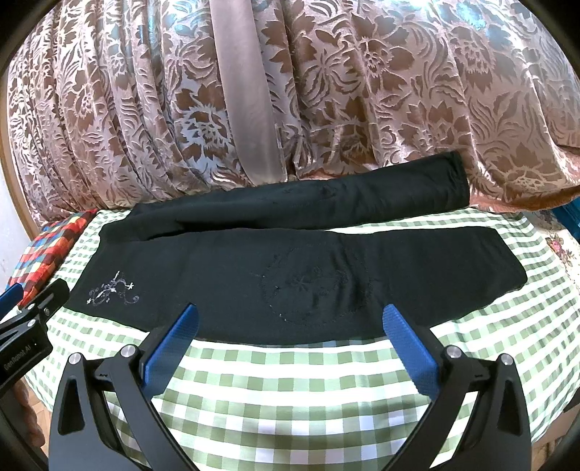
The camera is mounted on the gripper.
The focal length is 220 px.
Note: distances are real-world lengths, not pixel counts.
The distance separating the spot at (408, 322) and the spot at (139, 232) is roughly 0.469 meters.
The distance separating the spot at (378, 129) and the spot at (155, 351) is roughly 0.478 meters.
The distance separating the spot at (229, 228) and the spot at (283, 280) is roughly 0.152 meters.
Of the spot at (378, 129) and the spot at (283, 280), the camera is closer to the spot at (283, 280).
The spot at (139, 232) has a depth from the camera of 0.380 meters.
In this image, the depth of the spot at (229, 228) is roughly 0.372 meters.
